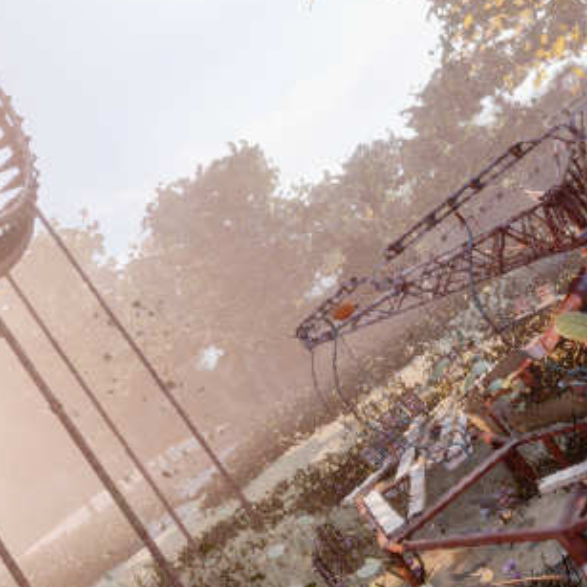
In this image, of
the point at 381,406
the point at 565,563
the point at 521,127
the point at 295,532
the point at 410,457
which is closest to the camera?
the point at 565,563

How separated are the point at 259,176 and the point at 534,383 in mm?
57998

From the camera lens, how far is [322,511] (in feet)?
45.8

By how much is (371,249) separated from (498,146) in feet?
68.3

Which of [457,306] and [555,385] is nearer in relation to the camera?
[555,385]

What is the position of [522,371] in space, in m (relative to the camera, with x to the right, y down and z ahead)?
(4.77, 1.76, 14.11)

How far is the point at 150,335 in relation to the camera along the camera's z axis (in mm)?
75485

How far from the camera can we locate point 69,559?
136ft

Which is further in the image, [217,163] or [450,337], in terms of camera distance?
[217,163]

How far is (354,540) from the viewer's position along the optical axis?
1277cm

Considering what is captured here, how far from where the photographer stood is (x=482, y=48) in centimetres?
6069

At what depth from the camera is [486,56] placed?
202 feet

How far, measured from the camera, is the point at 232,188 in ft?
222

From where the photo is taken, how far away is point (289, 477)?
23.2m

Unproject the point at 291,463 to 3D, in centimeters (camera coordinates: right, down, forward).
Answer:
(-22, 712, 2521)

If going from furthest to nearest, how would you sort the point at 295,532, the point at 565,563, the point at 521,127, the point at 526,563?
the point at 521,127 > the point at 295,532 > the point at 526,563 > the point at 565,563

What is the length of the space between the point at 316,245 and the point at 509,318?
3961 centimetres

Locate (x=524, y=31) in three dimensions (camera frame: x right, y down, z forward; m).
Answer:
(20.07, -23.34, 62.00)

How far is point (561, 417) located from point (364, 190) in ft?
223

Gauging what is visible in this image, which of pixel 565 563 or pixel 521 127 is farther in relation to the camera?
pixel 521 127

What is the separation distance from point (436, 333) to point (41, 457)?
4309 centimetres

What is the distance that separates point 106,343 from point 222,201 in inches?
918

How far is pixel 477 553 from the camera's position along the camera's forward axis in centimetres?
1019
